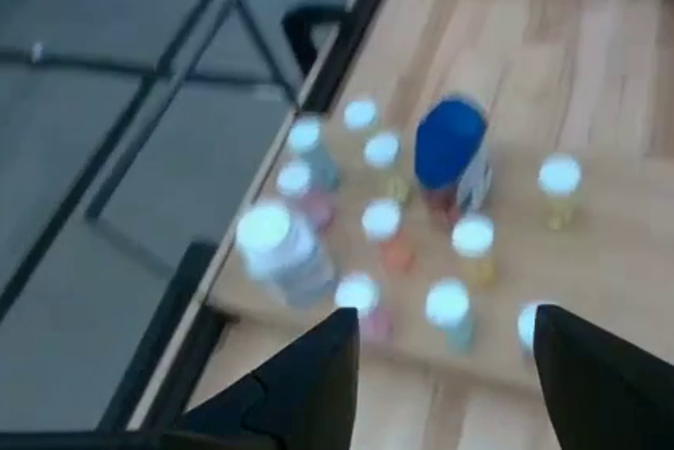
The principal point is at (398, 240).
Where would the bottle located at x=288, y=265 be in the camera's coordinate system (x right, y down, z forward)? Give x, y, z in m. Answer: (-0.076, 0.017, 0.357)
